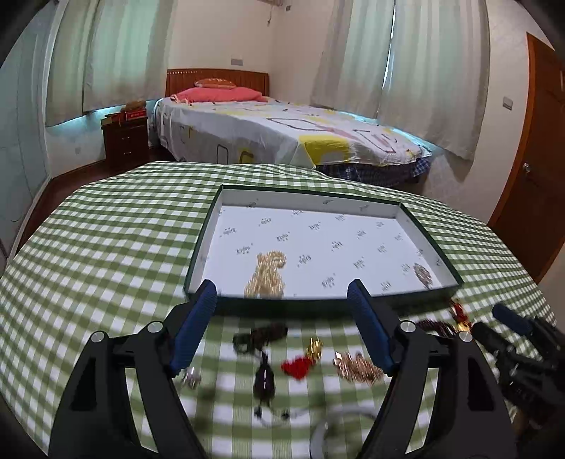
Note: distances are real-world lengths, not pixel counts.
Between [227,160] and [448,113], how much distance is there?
5.202 feet

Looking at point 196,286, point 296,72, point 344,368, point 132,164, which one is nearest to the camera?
point 344,368

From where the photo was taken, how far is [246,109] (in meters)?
1.13

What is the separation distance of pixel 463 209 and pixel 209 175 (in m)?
1.82

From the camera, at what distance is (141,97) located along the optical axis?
155.2 cm

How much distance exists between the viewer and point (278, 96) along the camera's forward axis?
8.041 ft

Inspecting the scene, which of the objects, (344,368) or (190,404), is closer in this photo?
(190,404)

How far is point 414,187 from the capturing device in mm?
1594

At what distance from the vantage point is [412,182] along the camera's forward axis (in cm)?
157.3

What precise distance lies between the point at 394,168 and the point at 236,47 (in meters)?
2.42

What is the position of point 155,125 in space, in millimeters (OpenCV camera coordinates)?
(-1273, -1025, 1728)

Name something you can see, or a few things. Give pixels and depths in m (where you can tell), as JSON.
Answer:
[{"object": "dark pendant cord", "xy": [263, 357]}, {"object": "nightstand", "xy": [125, 136], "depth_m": 1.460}, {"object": "red charm", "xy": [298, 367], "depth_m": 0.148}, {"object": "shallow white-lined tray", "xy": [429, 244], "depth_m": 0.287}, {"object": "wooden door", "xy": [537, 184]}, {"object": "bed", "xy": [283, 131], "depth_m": 0.596}]

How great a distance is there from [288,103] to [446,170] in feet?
5.87

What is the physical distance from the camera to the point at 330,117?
1.30m

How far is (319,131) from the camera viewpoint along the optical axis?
0.70m

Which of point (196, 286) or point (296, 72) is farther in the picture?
point (296, 72)

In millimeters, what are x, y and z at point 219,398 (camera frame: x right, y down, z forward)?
(-49, 131, 124)

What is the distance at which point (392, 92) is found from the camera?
4.499ft
